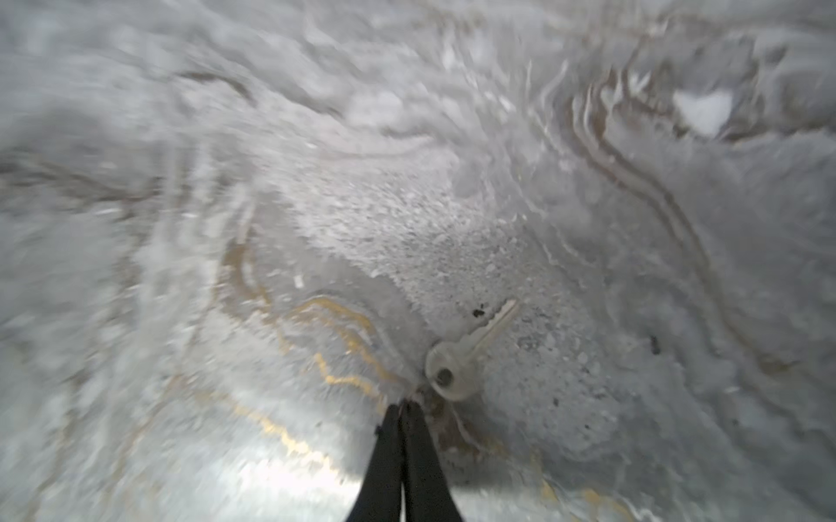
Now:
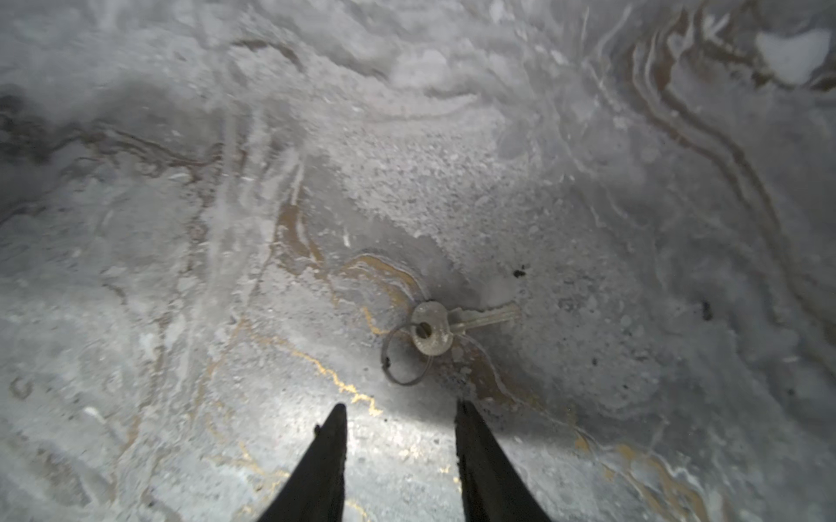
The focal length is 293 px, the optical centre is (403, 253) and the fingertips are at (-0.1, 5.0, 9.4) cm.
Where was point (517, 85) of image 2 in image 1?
[469, 128]
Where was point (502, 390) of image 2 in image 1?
[465, 438]
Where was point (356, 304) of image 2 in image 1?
[309, 351]
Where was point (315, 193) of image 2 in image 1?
[265, 231]
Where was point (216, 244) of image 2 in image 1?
[149, 287]
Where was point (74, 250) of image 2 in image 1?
out of view
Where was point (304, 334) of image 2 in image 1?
[249, 387]
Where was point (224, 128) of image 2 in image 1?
[164, 161]
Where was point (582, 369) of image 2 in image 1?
[545, 411]
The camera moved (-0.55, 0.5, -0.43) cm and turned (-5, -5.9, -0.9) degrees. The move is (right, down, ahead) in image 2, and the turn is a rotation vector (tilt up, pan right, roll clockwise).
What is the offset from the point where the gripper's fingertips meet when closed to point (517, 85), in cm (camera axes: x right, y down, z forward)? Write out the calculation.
Same point in image 1: (469, 128)
Lens distortion: small
With the camera's turn undone = (469, 128) rotated by (5, 5.9, 0.9) degrees = (508, 93)
Parallax in x = 508 - 517 = -9 px, too small to triangulate
Depth by eye: about 11.7 cm
Right of the camera: about 4.6 cm
Down from the camera: about -6.3 cm
Offset = (right, down, depth) - fingertips = (4.6, -6.3, 11.7) - (-0.1, 5.0, 9.4) = (4.7, -11.3, 2.3) cm
If I closed now, would that point be between the fingertips? no
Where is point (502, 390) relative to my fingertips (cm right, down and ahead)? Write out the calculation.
Same point in image 1: (465, 438)
Lens distortion: small
With the camera's turn undone = (465, 438) rotated by (5, 5.9, 0.9) degrees = (491, 409)
Parallax in y = 409 - 390 = 19 px
Pixels from centre = 409 - 253 = 156 px
Depth = (focal length * move down - pixels from centre * move ahead) / parallax = (293 * 0.5 - 156 * (-0.43)) / 19 = (146.5 - (-67.08)) / 19 = 213.58 / 19 = 11.2 cm
Right of the camera: about 3.8 cm
Down from the camera: about 4.9 cm
Offset = (right, down, depth) - fingertips = (3.8, 4.9, 11.2) - (-0.1, 5.0, 9.4) = (3.9, -0.1, 1.8) cm
If I closed now, would that point be between the fingertips? no
